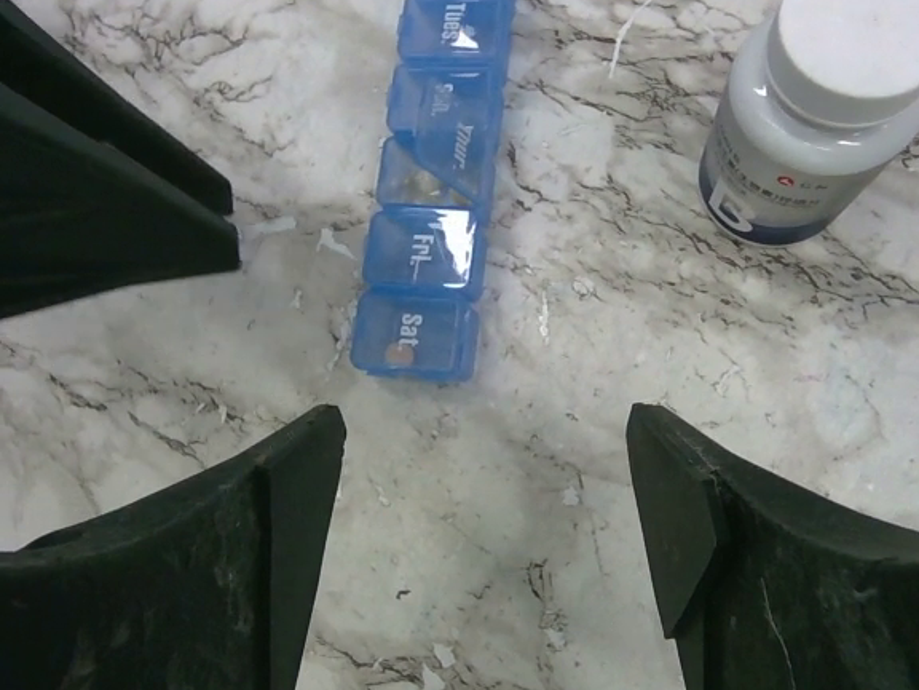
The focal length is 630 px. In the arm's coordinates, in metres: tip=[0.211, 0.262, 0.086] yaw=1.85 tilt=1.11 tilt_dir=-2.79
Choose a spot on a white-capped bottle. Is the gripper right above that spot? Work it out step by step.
White-capped bottle: pixel (827, 96)
Going straight down, the gripper lands at: (522, 438)
Gap right in the picture ≈ 0.080 m
Gap up in the picture ≈ 0.068 m
Picture right, in the arm's axes = (cos(yaw), sin(yaw)) = (cos(1.85), sin(1.85)) = (-0.276, 0.961)
Picture up, in the arm's axes = (-sin(yaw), cos(yaw)) = (-0.961, -0.276)
Move = gap right × picture right + gap up × picture up = 0.080 × (-0.276, 0.961) + 0.068 × (-0.961, -0.276) = (-0.087, 0.058) m
New position = tip + move = (0.211, 0.262) + (-0.087, 0.058) = (0.124, 0.320) m
Distance to move = √((-0.087)² + 0.058²) = 0.105 m
Lined up (within 0.02 m)? 0.105 ≥ 0.02, so no
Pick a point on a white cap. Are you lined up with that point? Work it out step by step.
White cap: pixel (867, 26)
Going straight down, the gripper lands at: (522, 438)
Gap right in the picture ≈ 0.089 m
Gap up in the picture ≈ 0.082 m
Picture right, in the arm's axes = (cos(yaw), sin(yaw)) = (cos(1.85), sin(1.85)) = (-0.276, 0.961)
Picture up, in the arm's axes = (-sin(yaw), cos(yaw)) = (-0.961, -0.276)
Move = gap right × picture right + gap up × picture up = 0.089 × (-0.276, 0.961) + 0.082 × (-0.961, -0.276) = (-0.103, 0.063) m
New position = tip + move = (0.211, 0.262) + (-0.103, 0.063) = (0.108, 0.325) m
Distance to move = √((-0.103)² + 0.063²) = 0.121 m
Lined up (within 0.02 m)? 0.121 ≥ 0.02, so no
